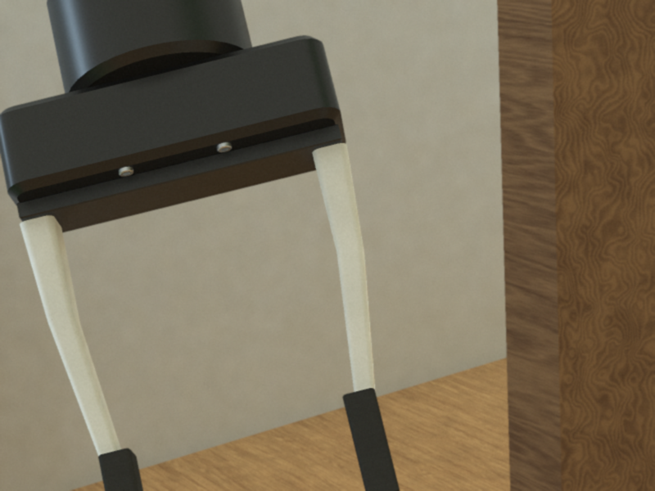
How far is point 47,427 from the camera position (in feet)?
12.906

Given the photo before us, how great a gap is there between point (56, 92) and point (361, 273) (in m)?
3.312

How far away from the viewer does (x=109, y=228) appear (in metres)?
3.982

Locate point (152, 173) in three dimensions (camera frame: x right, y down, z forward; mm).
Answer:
(-59, -24, 616)

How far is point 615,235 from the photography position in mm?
2372

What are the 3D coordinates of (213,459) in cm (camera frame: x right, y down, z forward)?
(-26.2, 49.1, 416.3)

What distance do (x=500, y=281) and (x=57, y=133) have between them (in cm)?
428.9

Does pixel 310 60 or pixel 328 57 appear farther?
pixel 328 57

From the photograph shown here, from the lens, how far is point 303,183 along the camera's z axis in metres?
4.347

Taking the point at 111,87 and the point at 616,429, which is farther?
the point at 616,429

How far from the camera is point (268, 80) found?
24.06 inches

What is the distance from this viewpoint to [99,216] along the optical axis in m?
0.629

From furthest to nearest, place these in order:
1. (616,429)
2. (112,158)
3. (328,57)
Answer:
(328,57) > (616,429) > (112,158)

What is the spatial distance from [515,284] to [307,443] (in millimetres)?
1894

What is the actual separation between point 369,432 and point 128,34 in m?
0.155

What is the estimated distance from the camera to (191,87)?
24.11 inches

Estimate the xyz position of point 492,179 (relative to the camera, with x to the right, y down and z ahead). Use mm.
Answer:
(435, -174, 4792)

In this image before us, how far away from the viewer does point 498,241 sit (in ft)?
15.867

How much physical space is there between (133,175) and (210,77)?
4.2 cm

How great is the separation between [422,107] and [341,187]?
3992 mm

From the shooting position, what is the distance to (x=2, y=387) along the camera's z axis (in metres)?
3.846

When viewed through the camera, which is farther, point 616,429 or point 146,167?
point 616,429

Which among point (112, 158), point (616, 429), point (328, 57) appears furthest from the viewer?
point (328, 57)
